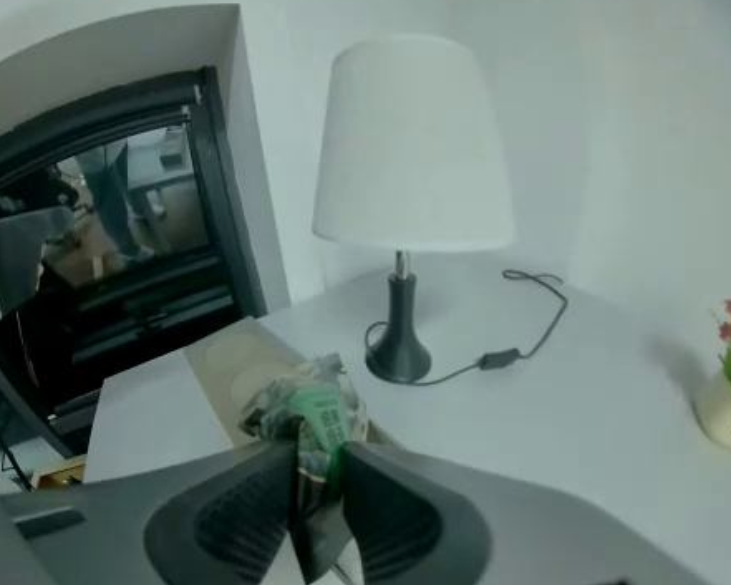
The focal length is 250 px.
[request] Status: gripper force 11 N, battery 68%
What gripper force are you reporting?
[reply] My gripper force is 11 N.
[request] Distance of the spot at pixel x=189, y=289 from the lens? A rough figure will do.
[reply] 107cm
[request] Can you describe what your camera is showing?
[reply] A gripper holds a crumpled wrapper over a white table with a white-shaded lamp on it, with a dark-framed window to the left and part of a flowerpot at the right edge.
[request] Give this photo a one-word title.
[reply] Tabletop
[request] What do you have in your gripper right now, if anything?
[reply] I'm holding a crumpled wrapper with a green patch on it.
